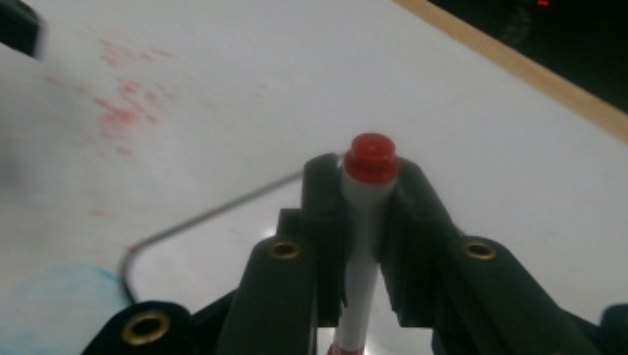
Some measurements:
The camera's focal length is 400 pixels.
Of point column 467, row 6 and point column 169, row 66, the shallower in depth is point column 169, row 66.
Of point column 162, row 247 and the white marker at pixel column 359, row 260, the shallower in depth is the white marker at pixel column 359, row 260.
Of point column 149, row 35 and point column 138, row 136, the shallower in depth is point column 138, row 136.
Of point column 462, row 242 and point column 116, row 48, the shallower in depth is point column 462, row 242.
